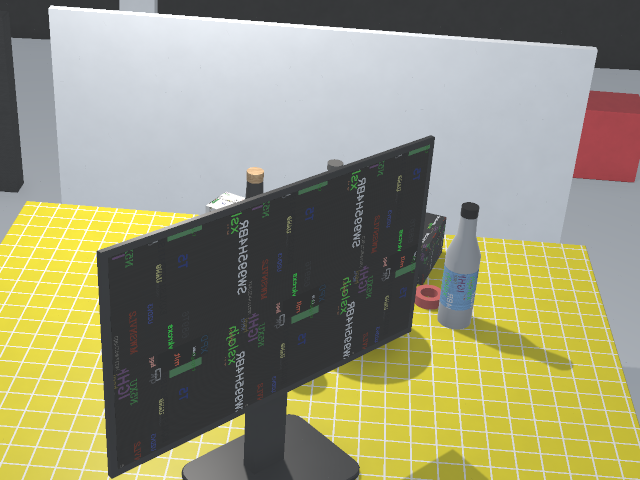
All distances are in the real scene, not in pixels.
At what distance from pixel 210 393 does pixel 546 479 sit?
1.759 feet

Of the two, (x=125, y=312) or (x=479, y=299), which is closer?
(x=125, y=312)

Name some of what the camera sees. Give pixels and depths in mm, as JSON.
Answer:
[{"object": "bottle", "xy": [460, 272], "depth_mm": 1865}]

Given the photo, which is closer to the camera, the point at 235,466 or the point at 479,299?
the point at 235,466

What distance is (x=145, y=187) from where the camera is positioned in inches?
99.16

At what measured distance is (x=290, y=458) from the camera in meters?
1.596

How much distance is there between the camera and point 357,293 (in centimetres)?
152.8

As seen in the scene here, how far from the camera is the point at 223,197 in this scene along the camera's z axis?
7.041 feet

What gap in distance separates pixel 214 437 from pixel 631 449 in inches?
25.10

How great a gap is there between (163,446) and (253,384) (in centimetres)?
14.8

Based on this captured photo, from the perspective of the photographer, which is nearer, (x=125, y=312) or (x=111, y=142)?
(x=125, y=312)

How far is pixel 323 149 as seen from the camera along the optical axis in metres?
2.444

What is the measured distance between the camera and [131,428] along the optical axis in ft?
4.376

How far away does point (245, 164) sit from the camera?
2.474 m

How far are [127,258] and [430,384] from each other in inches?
28.59

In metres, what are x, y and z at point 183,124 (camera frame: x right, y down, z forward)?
(-0.304, -0.257, 2.433)

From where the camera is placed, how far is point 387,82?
235.5 cm

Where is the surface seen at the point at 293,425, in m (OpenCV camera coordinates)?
(-0.040, 0.282, 1.660)
